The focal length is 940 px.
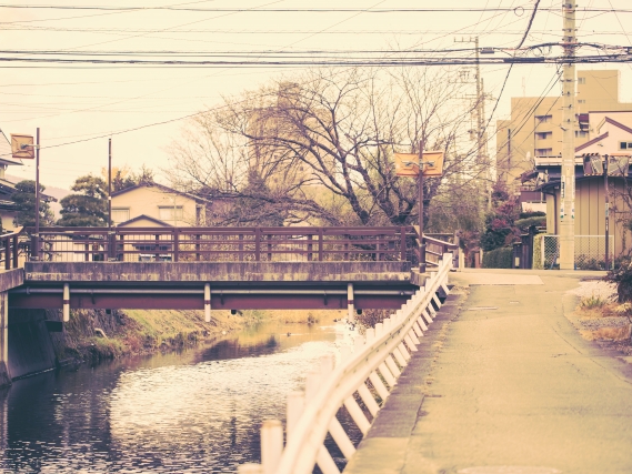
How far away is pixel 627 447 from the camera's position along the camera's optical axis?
29.9 ft

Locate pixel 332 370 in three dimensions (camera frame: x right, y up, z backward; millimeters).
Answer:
(151, -1212, -8541)

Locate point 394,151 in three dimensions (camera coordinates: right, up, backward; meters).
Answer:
(3.01, 3.26, -35.81)

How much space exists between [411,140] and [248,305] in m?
10.7

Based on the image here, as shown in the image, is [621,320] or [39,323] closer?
[621,320]

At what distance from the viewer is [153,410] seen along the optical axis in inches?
1098

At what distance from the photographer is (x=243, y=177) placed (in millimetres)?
39787

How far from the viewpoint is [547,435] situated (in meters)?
9.66

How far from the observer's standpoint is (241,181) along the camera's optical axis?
1521 inches

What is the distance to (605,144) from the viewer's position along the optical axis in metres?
58.1

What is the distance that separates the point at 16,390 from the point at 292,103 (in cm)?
1465

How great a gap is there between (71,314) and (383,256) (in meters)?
14.4

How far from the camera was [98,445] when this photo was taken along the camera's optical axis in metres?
22.9

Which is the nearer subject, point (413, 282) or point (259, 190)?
point (413, 282)

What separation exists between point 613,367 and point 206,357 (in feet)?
95.7

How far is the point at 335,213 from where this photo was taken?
3788cm

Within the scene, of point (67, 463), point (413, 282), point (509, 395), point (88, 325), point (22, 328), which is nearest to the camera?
point (509, 395)

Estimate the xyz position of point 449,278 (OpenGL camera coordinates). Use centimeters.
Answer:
(456, -141, -3220)

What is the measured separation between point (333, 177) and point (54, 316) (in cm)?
1331

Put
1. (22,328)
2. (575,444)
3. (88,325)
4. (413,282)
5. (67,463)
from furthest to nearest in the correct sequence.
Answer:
1. (88,325)
2. (22,328)
3. (413,282)
4. (67,463)
5. (575,444)

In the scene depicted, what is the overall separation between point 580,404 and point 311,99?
26.1 m

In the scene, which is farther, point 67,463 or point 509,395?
point 67,463

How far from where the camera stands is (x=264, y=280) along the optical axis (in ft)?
96.3
